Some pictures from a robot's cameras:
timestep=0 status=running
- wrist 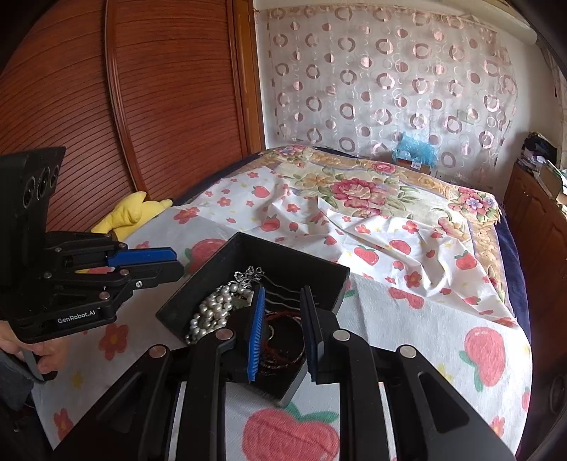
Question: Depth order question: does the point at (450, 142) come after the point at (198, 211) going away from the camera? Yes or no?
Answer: Yes

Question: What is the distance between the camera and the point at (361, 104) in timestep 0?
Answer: 151.2 centimetres

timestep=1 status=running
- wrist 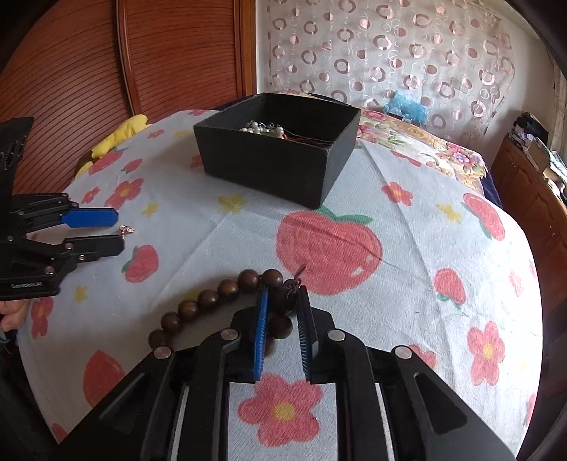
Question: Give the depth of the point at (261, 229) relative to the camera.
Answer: 16.6 centimetres

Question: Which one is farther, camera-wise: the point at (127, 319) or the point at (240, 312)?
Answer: The point at (127, 319)

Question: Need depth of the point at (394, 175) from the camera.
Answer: 21.6 centimetres

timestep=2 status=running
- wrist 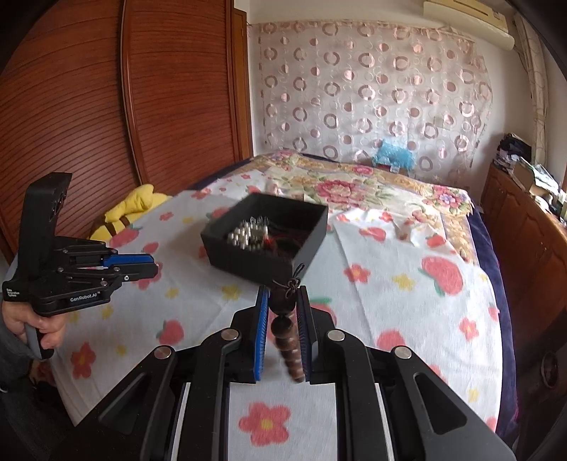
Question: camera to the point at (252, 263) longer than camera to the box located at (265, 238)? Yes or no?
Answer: No

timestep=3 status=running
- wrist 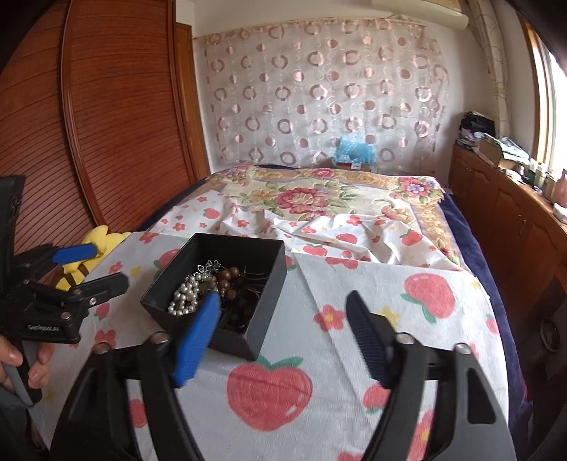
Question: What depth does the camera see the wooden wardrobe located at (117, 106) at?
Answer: 63.8 centimetres

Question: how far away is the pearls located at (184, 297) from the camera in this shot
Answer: 22.8 centimetres

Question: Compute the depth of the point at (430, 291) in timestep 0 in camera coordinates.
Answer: 47.6 centimetres

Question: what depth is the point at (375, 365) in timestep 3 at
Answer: 6.6 centimetres

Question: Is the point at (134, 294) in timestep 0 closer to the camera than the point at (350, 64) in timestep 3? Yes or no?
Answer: Yes

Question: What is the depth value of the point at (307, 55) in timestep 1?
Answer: 147.5 centimetres

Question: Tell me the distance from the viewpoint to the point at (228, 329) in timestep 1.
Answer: 8.0 centimetres

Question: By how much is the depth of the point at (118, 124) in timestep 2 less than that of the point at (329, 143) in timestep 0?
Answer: 127.5 centimetres

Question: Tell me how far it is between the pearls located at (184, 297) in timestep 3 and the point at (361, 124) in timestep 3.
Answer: 198.5 centimetres

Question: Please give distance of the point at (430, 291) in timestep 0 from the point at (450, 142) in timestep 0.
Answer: 157.7 centimetres

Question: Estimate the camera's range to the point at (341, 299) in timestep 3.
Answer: 24.6 centimetres

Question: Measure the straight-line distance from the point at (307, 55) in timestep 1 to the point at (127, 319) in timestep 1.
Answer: 224.6 centimetres

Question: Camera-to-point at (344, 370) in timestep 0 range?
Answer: 6.4 centimetres

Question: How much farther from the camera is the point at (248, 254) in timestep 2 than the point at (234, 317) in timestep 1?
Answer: 14.8 centimetres

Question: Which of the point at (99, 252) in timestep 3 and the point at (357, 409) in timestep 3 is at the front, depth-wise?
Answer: The point at (357, 409) in timestep 3

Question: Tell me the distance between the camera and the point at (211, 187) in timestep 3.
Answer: 117.2 centimetres

